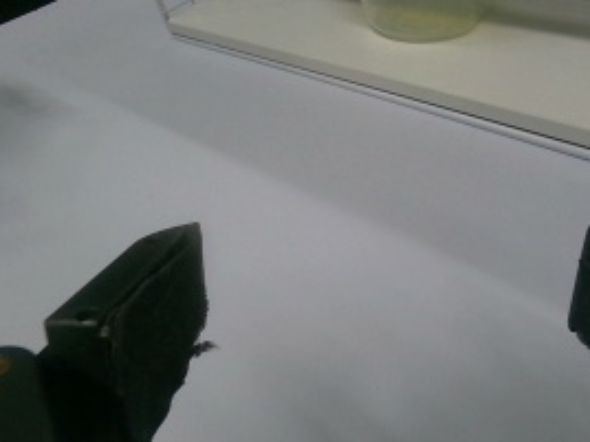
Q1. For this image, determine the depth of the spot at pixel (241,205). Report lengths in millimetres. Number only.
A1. 237

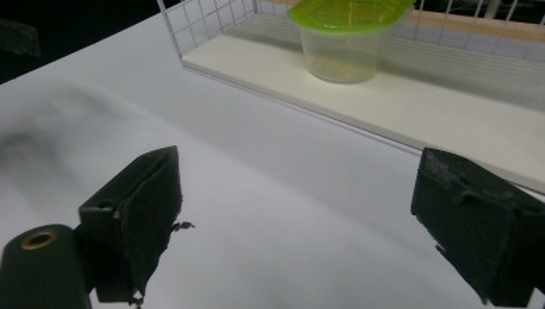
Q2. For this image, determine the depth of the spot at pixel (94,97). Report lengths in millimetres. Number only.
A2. 371

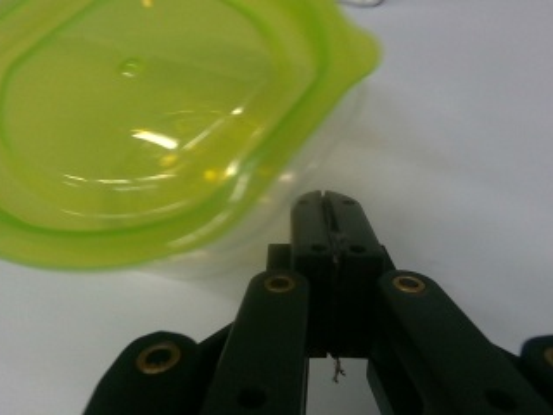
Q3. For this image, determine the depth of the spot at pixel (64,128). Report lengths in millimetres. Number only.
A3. 154

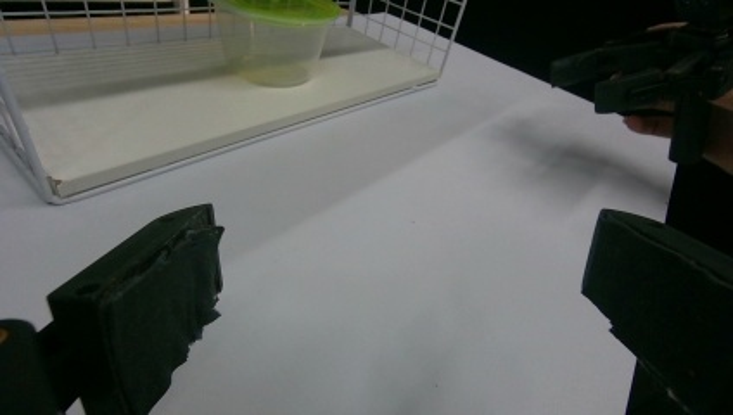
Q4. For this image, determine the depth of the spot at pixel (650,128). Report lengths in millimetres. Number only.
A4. 348

